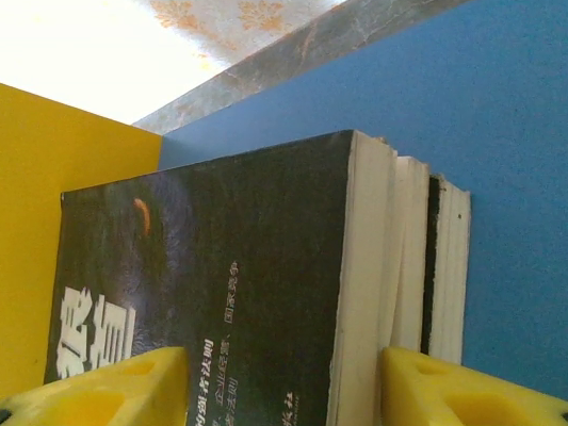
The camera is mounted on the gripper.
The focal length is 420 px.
depth reading for the blue board near 545,118: 4.1 inches
estimated depth of point 326,325: 3.2 inches
point 44,88 camera range: 26.6 inches
3D dist point 211,54 to the blue board near 545,118: 18.5 inches
